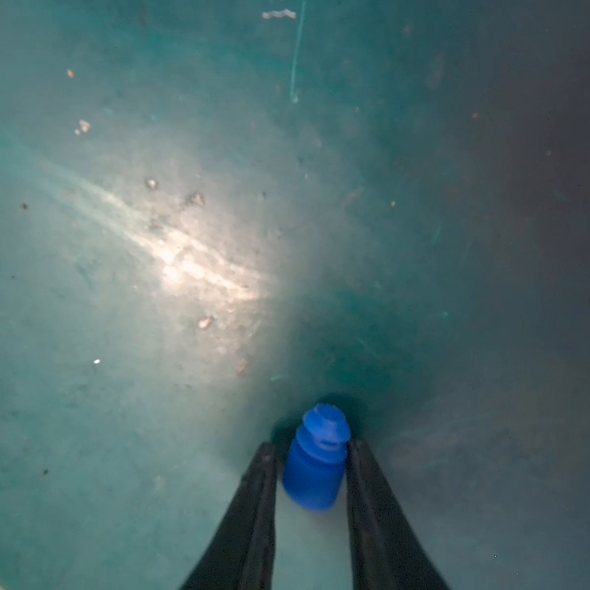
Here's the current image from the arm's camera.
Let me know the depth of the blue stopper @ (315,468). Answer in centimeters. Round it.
8cm from the camera.
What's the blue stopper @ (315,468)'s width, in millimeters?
About 14mm.
